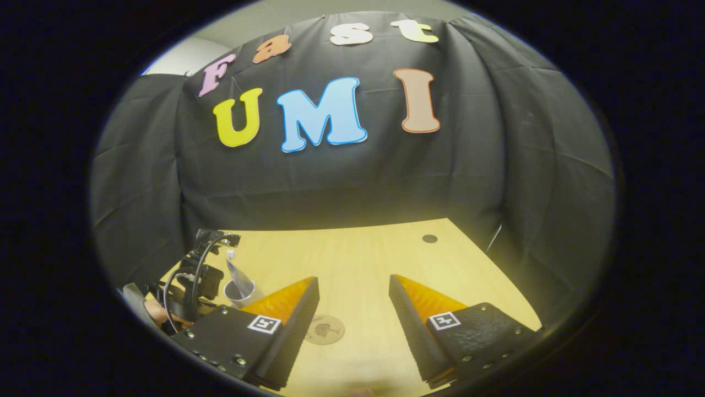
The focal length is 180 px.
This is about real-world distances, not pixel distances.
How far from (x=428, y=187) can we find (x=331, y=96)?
20.79 inches

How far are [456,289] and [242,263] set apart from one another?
0.598m

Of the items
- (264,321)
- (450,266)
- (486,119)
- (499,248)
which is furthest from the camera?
(499,248)

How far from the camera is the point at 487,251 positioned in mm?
626

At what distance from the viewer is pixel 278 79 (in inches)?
21.41

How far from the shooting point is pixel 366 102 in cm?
52.8

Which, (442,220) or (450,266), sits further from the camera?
(442,220)

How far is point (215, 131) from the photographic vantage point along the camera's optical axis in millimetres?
627

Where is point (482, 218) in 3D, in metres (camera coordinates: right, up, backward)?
(0.533, -0.067, -0.585)

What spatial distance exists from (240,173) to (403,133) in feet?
2.374

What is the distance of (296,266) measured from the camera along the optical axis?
0.442 m

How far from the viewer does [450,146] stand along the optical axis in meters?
0.539

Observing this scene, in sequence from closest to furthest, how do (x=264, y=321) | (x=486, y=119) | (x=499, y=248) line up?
(x=264, y=321), (x=486, y=119), (x=499, y=248)

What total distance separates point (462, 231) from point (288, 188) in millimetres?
761

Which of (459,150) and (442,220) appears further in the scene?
(442,220)

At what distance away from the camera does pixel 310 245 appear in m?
0.557

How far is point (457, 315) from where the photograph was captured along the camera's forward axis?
0.211ft

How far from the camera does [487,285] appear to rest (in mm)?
271

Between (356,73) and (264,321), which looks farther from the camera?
(356,73)

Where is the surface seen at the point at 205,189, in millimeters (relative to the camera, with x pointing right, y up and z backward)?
(-805, 89, -713)

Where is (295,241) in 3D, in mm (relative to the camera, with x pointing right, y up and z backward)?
(-208, -153, -600)

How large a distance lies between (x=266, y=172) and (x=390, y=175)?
518 mm

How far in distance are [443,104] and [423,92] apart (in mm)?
89
